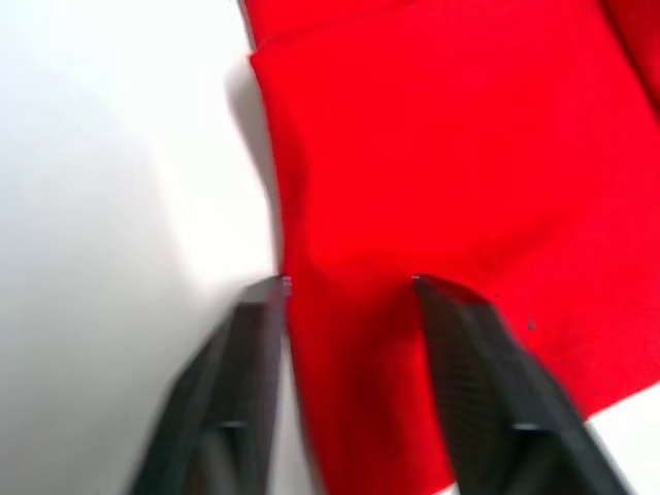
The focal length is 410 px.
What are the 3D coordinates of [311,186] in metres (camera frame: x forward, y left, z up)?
(0.100, 0.005, 0.014)

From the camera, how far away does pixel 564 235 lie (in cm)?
10.4

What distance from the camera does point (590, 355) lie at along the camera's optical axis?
0.099 m

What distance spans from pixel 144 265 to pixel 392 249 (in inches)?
2.53

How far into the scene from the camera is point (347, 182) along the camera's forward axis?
0.335 feet

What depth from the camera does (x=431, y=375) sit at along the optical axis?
0.081 meters

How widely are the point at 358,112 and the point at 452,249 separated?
43 mm

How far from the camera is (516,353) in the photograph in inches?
2.55

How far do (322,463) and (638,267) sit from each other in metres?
0.097

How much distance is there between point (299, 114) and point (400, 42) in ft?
0.122

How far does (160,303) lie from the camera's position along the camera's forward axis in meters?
0.103

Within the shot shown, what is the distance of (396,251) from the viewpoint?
0.100 metres

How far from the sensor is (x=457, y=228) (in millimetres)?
104

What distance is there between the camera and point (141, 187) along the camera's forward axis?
0.111 m

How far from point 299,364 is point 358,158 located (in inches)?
2.09

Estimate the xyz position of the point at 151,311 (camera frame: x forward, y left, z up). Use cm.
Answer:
(10.2, 4.6, -1.7)

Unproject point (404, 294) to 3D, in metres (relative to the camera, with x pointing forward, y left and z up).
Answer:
(0.099, -0.018, -0.012)

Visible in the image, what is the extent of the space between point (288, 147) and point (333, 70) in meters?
0.024
